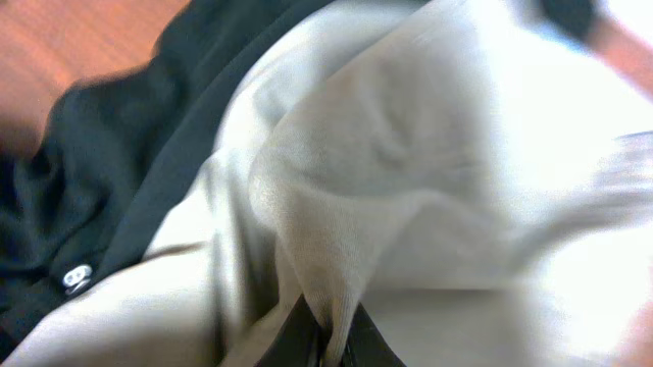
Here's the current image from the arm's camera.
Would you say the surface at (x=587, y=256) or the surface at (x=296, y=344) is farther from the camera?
The farther one is the surface at (x=587, y=256).

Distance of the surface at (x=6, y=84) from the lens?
It's about 20.4 cm away.

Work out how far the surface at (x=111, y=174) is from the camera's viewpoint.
About 17.8 cm from the camera.

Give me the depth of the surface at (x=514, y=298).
Estimated at 18.2 cm.

